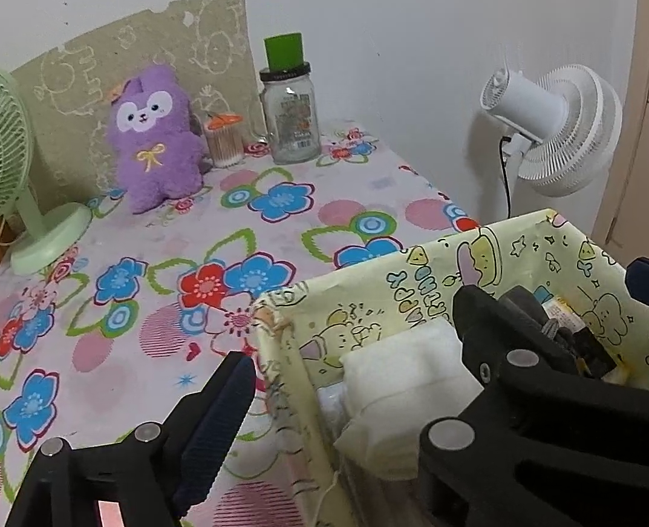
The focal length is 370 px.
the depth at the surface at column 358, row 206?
422 mm.
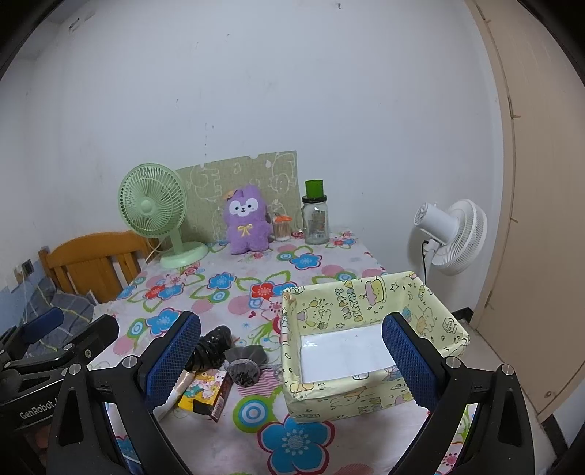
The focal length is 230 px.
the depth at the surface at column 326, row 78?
594 mm.
